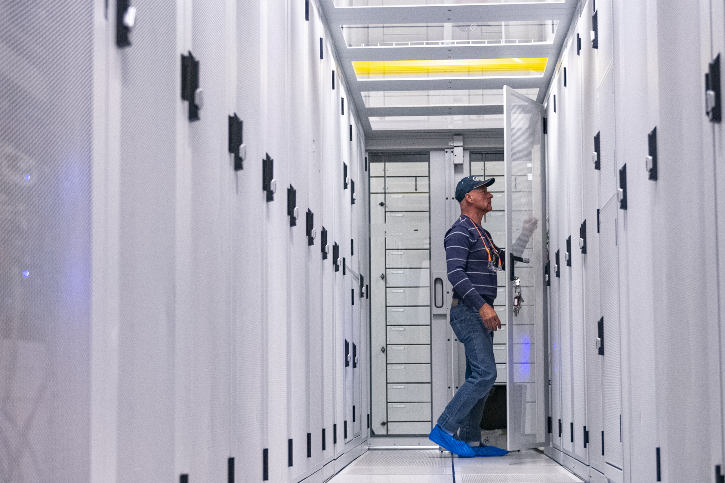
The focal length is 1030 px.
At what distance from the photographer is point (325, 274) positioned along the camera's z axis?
5.55 meters

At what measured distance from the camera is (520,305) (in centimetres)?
662

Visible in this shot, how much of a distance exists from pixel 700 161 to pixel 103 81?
1601 mm

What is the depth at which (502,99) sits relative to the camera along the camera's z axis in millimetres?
7397

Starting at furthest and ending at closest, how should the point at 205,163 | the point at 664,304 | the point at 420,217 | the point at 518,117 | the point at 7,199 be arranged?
the point at 420,217 → the point at 518,117 → the point at 664,304 → the point at 205,163 → the point at 7,199

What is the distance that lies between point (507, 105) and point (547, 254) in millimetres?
1199

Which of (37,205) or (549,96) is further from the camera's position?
(549,96)

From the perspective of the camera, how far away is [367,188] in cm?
837

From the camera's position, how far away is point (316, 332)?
5099 mm

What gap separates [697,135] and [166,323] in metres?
1.48

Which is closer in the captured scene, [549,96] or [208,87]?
[208,87]

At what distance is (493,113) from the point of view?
26.3 feet

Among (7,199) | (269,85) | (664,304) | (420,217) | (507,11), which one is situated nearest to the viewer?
(7,199)

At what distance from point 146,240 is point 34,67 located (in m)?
0.66

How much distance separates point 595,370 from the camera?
16.3 feet

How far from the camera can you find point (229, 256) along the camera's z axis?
308 centimetres

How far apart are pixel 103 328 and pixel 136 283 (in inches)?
9.9

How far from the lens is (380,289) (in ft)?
26.9

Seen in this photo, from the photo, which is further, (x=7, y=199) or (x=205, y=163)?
(x=205, y=163)

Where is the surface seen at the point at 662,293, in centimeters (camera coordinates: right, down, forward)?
(94, 16, 328)

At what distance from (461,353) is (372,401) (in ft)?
2.62

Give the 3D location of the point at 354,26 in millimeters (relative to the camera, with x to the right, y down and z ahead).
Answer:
(-48, -1279, 6162)

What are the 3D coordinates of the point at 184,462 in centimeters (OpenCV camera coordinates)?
(-42, 53, 244)
